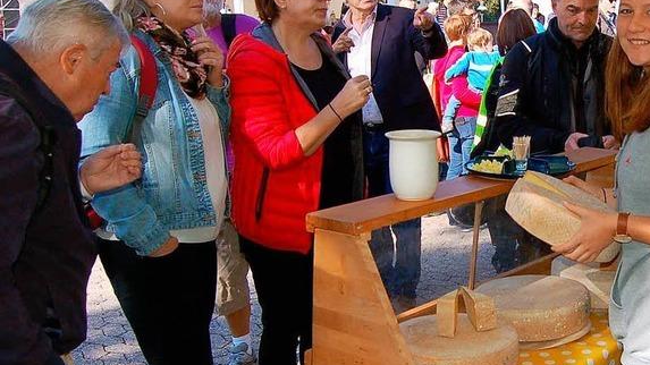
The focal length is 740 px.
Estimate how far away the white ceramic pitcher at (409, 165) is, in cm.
169.2
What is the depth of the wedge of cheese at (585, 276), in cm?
206.3
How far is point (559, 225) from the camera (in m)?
1.66
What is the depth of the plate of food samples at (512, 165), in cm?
205.9
